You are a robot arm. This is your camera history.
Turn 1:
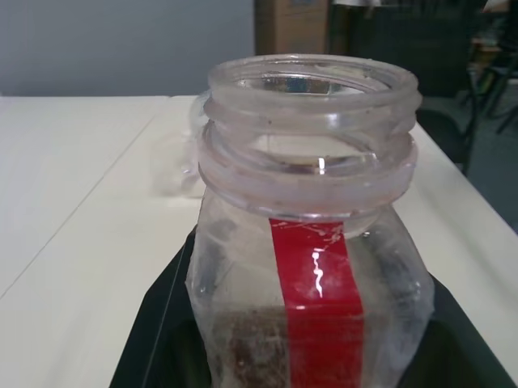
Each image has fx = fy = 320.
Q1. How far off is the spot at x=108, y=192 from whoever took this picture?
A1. Somewhere near 34.8 centimeters.

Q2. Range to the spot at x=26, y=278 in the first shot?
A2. Approximately 24.9 centimeters.

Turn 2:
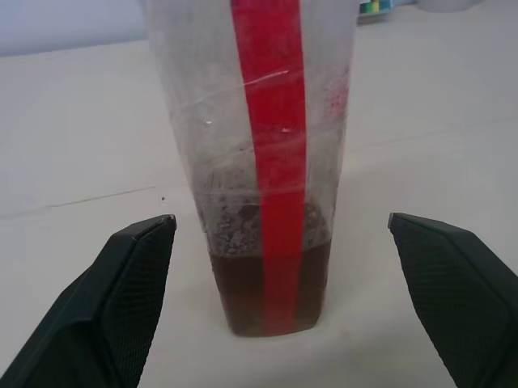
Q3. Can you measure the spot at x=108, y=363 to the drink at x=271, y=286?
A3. 6.6 centimeters or so.

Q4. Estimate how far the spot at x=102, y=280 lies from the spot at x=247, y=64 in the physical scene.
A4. Close to 5.6 centimeters.

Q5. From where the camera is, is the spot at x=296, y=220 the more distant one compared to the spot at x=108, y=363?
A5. yes

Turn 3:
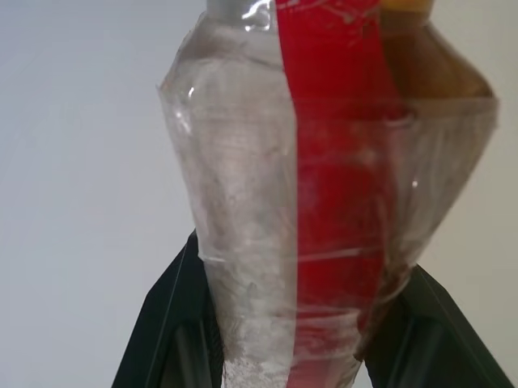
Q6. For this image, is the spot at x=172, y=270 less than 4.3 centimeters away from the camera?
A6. no

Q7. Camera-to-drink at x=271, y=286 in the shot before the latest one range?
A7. I'd estimate 11.7 centimeters.

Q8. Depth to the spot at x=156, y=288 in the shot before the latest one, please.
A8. The depth is 8.3 centimeters.

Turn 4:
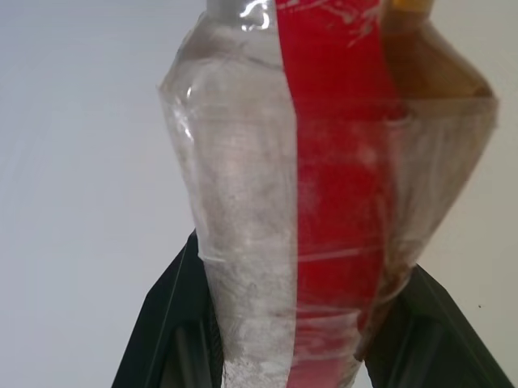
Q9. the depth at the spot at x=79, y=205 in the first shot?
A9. Around 32.9 centimeters.

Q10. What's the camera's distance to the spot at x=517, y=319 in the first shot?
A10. Its depth is about 22.4 centimeters.

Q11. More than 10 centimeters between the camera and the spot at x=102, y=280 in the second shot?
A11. no

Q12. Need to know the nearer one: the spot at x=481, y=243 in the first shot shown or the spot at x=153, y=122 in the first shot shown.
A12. The nearer one is the spot at x=481, y=243 in the first shot shown.

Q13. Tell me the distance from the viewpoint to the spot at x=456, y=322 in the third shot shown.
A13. Close to 6.5 centimeters.

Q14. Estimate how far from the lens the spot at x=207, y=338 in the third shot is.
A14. Its depth is about 6.4 centimeters.

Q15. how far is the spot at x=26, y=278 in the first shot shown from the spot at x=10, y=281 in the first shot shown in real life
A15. ~1.2 centimeters

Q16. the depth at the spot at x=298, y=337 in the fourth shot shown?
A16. Somewhere near 6.7 centimeters.

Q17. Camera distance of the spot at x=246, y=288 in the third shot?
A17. The depth is 6.6 centimeters.

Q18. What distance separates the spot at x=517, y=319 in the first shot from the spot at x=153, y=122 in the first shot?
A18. Best guess: 50.0 centimeters.

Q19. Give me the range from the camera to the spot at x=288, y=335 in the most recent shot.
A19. 6.7 centimeters from the camera.

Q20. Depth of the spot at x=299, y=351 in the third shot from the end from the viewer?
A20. The camera is 13.8 centimeters from the spot at x=299, y=351 in the third shot from the end.

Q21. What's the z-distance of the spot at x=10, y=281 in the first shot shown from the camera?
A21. Somewhere near 24.8 centimeters.

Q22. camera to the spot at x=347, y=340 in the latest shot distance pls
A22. The spot at x=347, y=340 in the latest shot sits about 6.7 centimeters away.

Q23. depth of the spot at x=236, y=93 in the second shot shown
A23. 7.7 centimeters, roughly.

